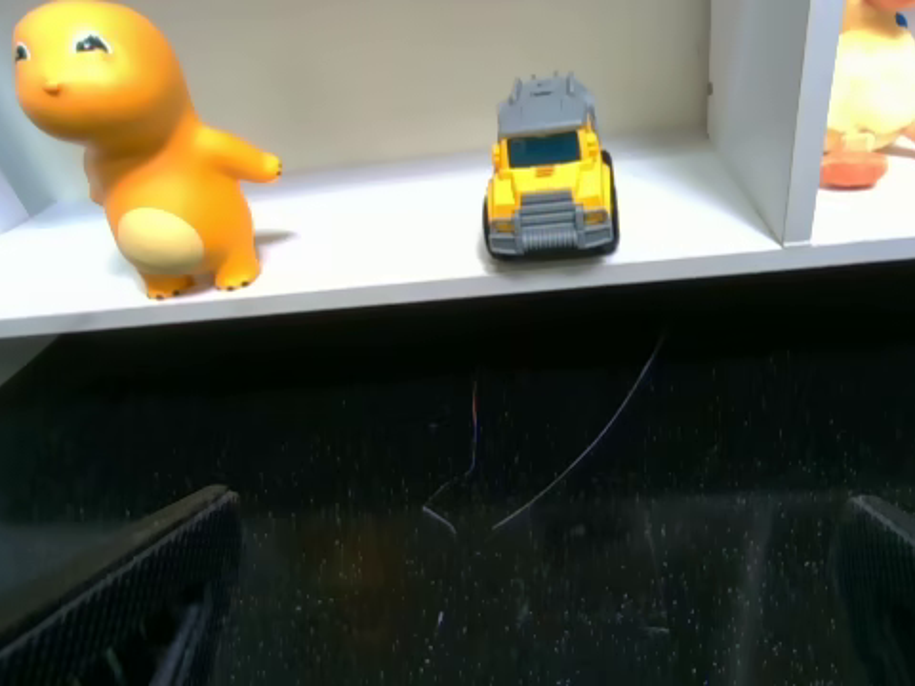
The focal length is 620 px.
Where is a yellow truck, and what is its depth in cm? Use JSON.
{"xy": [549, 197], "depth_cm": 26.4}
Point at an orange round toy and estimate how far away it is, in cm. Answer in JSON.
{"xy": [101, 92], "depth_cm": 25.9}
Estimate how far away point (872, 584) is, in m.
0.086
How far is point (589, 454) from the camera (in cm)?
32.2
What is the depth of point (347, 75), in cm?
44.0
